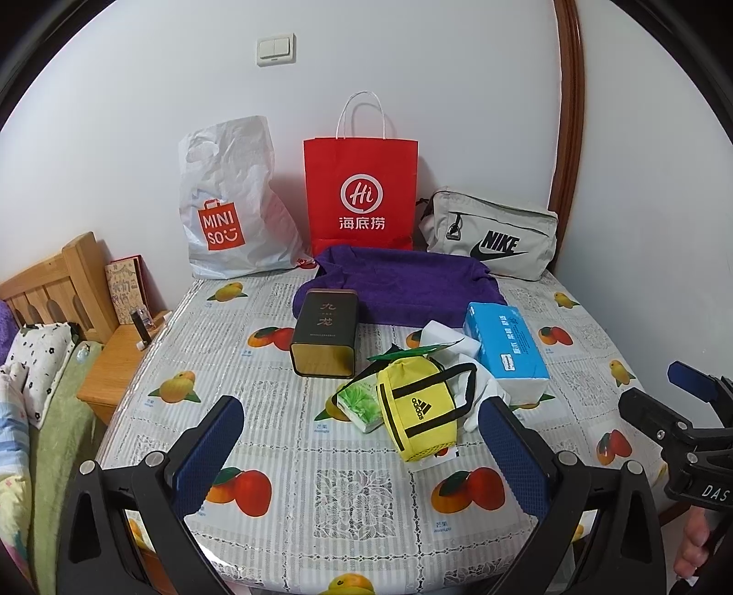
Estimate the camera's range to the desk at 275,462. Roughly is fine. Tell me briefly.
That's 267 millimeters.

Estimate the camera's range to the surface at 394,152. Roughly is fine. Tell me briefly.
That's 483 millimeters.

Estimate the camera's range to the surface at 346,313. Roughly is fine. Tell me briefly.
That's 377 millimeters.

Estimate the camera's range to the surface at 234,460. Roughly is fine. Tell me briefly.
That's 263 millimeters.

Estimate the camera's range to the surface at 588,408. Roughly is fine. Tell me briefly.
That's 305 millimeters.

Estimate the camera's range to the surface at 388,495. Roughly is fine. Tell me briefly.
That's 243 millimeters.

